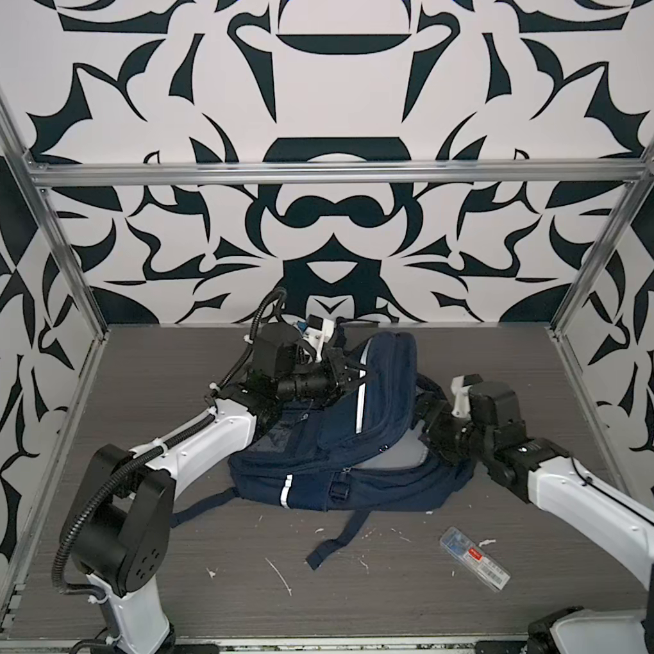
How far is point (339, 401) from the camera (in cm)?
79.9
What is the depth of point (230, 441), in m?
0.62
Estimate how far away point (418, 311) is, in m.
1.27
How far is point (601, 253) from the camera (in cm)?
110.7
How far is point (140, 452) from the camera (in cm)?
51.8
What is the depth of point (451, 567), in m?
0.86
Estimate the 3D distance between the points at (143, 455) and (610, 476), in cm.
92.4
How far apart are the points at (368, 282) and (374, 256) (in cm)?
7.0
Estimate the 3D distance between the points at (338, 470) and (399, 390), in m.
0.17
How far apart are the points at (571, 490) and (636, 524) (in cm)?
7.7
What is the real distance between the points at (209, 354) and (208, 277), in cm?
52.7
